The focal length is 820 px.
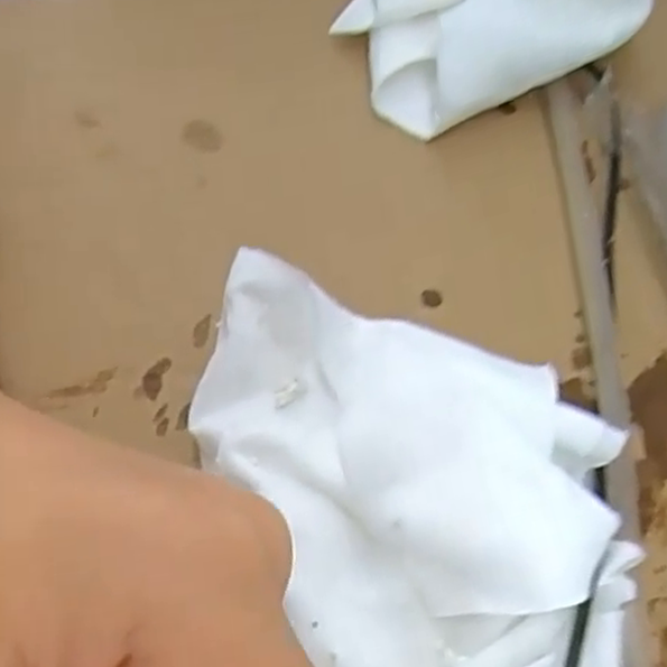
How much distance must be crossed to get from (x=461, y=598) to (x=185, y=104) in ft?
0.54

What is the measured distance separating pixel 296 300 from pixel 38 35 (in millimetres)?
146

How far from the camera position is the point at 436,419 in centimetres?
17.1

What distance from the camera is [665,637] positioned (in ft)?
0.60

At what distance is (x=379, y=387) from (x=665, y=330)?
8.8cm

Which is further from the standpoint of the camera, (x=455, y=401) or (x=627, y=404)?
(x=627, y=404)

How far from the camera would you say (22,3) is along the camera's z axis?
264 millimetres

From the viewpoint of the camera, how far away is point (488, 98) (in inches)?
9.69

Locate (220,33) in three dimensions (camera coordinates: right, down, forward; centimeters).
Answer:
(-3.8, -9.9, 26.4)

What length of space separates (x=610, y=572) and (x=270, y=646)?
0.10m

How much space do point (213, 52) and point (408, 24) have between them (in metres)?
0.06

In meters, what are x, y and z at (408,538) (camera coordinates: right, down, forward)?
(0.015, 0.041, 0.168)

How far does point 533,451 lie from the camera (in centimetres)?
17.3

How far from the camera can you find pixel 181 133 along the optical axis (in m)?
0.24

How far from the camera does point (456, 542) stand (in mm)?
164

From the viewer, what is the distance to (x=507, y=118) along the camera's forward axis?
249mm

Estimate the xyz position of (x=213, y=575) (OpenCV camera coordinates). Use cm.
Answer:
(-1.6, 3.1, 10.8)

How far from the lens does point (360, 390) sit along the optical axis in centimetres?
17.9

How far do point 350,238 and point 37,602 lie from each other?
0.563ft
